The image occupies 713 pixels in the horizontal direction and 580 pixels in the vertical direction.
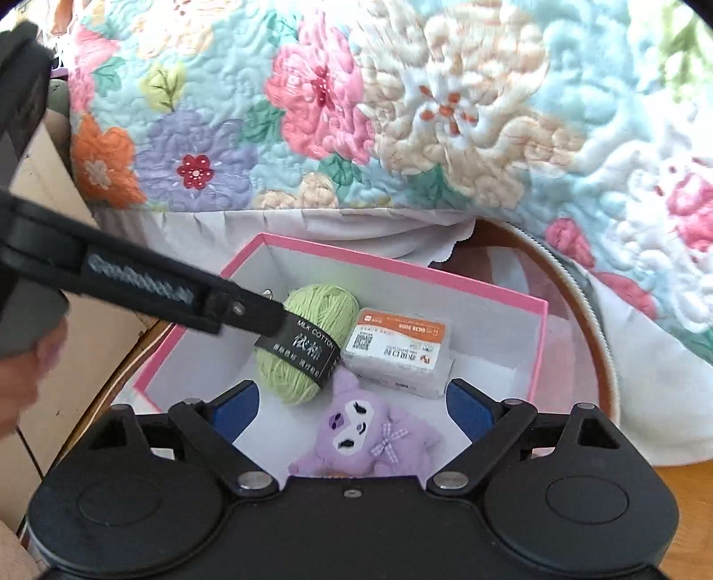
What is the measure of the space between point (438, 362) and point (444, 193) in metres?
0.134

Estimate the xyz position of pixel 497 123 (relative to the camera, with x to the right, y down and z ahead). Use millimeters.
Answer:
(80, -103, 150)

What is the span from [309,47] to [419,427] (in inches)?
13.24

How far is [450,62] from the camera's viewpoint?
13.4 centimetres

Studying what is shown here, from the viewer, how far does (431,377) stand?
263mm

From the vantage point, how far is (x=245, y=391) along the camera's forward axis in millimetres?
110

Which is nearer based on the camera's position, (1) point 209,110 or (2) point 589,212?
(2) point 589,212

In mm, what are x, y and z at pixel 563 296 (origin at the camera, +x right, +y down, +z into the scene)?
(163, -10, 219)

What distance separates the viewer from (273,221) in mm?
359

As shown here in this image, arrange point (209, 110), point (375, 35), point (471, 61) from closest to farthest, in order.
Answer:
point (471, 61) → point (375, 35) → point (209, 110)

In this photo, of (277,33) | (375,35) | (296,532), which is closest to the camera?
(296,532)

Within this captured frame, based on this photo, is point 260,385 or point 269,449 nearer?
point 269,449

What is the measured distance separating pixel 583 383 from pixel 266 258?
328 millimetres

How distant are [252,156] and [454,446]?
34.9cm

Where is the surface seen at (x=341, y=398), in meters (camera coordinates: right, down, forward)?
(-0.009, 0.076, 0.276)

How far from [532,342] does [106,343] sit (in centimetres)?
49.4

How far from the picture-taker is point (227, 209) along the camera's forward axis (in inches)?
14.03

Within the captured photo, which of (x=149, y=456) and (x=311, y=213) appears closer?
(x=149, y=456)

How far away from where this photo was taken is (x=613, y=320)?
18.1cm

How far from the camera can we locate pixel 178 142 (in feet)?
0.979

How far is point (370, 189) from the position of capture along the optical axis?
29.6cm

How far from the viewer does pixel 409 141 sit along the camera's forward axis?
0.211m

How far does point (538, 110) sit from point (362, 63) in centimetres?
11.5
